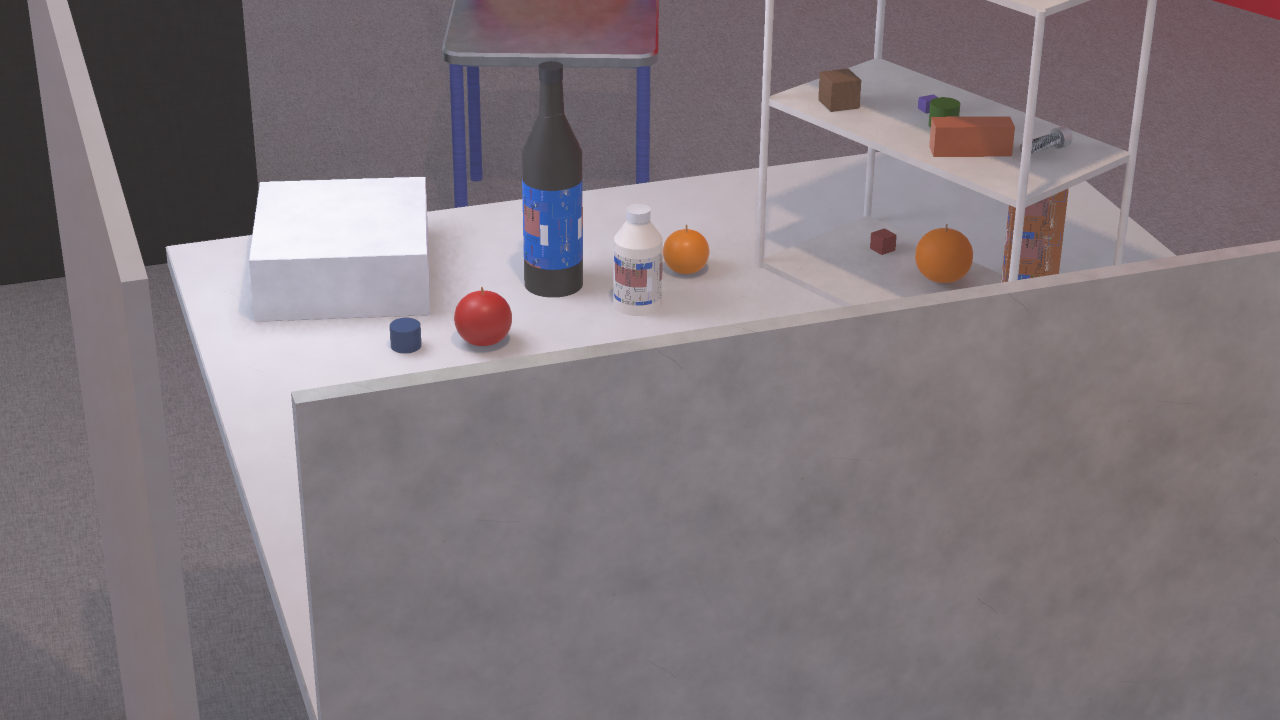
The real width of the box @ <340, 249> is roughly 0.22 m.
Measured in 3D, the distance from the bolt @ <1052, 139> to the cube @ <839, 90> is 0.27 m.
